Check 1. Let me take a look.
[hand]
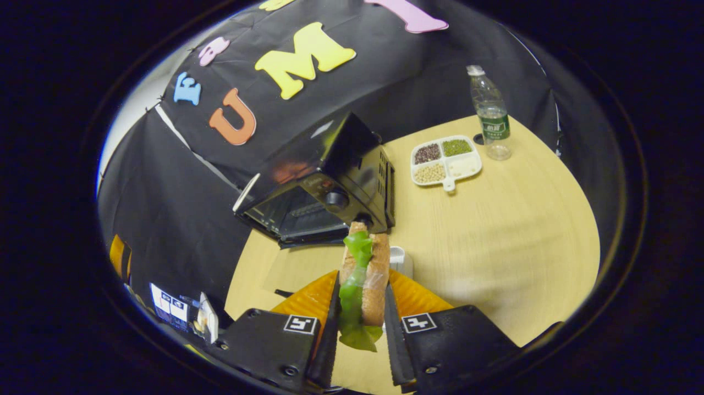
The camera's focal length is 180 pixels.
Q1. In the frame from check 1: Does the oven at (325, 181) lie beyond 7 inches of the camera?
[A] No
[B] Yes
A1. B

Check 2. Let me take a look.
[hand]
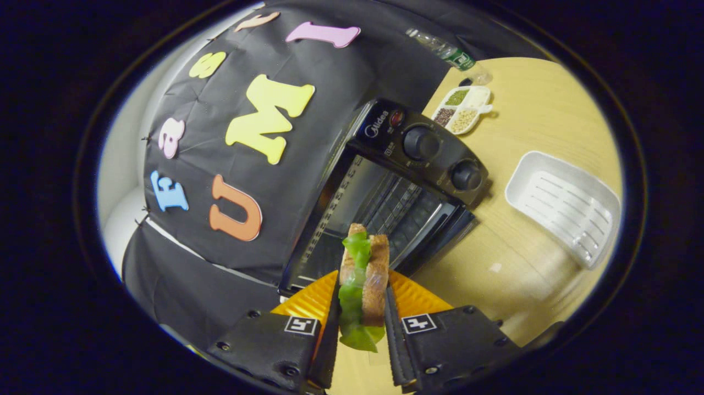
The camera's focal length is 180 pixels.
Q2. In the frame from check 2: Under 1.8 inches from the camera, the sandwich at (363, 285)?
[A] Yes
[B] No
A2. B

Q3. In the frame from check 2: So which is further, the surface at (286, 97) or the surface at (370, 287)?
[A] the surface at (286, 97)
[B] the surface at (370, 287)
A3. A

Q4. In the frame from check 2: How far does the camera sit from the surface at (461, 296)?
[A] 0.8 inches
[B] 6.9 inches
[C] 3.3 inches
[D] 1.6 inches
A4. B

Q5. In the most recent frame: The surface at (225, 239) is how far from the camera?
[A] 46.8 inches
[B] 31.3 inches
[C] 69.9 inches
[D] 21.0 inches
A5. B

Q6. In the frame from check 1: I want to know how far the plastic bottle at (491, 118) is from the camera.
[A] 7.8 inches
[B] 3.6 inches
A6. A

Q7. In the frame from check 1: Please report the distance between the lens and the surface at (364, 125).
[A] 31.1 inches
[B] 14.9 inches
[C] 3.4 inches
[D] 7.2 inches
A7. B

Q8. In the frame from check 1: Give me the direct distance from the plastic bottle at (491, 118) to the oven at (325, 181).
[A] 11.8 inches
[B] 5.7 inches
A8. A

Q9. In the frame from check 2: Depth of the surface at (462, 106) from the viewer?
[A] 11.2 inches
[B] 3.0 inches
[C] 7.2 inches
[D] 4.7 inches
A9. A

